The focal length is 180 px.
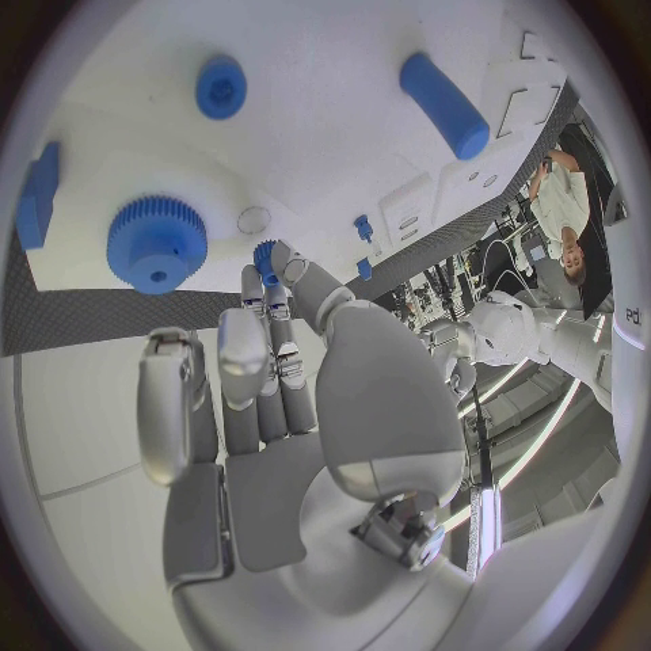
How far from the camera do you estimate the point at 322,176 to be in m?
0.100

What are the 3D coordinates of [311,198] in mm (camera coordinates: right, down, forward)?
(-5, -70, 115)

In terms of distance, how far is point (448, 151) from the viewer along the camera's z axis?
0.101m

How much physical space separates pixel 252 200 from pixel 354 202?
83mm

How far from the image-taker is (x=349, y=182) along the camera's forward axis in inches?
4.44

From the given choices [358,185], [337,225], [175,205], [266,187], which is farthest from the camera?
[337,225]

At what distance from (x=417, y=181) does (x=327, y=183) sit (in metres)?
0.087

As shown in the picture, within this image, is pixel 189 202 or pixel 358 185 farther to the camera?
pixel 358 185

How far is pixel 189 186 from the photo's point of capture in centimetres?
6.6

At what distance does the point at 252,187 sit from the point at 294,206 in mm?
35

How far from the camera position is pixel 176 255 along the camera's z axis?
7.7 centimetres

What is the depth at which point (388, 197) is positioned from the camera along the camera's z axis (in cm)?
14.1

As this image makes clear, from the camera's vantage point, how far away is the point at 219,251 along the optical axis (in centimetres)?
12.1

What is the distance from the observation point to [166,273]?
0.081m

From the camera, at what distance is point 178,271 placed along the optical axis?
0.280 feet

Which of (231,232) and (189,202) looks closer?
(189,202)

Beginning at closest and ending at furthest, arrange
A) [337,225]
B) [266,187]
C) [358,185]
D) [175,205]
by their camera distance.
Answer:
[175,205] < [266,187] < [358,185] < [337,225]

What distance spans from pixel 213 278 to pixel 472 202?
1.120ft

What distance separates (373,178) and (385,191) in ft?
0.087

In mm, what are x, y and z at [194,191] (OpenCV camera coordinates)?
(-63, -54, 71)

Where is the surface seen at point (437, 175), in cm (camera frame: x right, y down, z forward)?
(10.9, -11.1, 12.7)

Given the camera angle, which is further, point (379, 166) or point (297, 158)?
point (379, 166)
